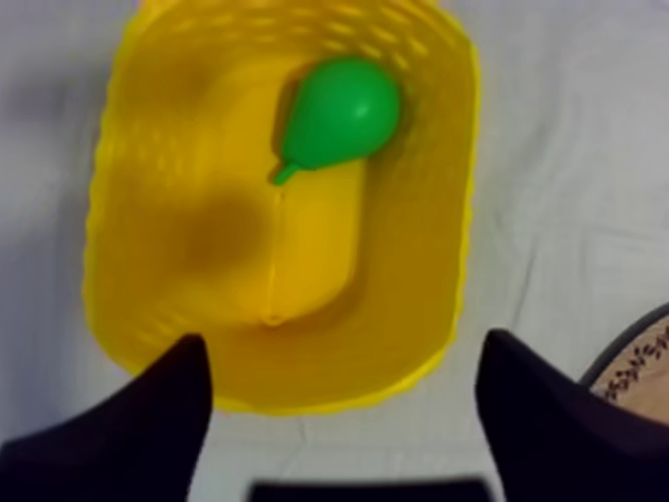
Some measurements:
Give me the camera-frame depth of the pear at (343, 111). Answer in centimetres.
29.1

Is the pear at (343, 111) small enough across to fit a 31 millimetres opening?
Nope.

